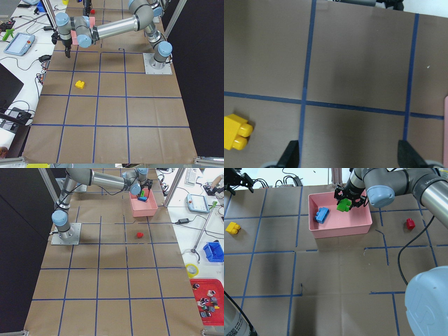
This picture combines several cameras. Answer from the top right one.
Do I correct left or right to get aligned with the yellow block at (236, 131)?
left
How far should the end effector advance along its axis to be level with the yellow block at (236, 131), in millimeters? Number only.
172
